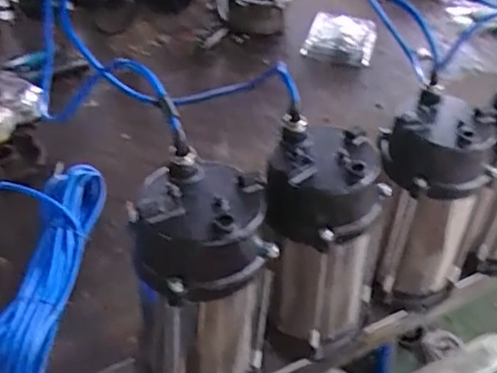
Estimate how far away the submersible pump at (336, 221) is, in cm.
63.6
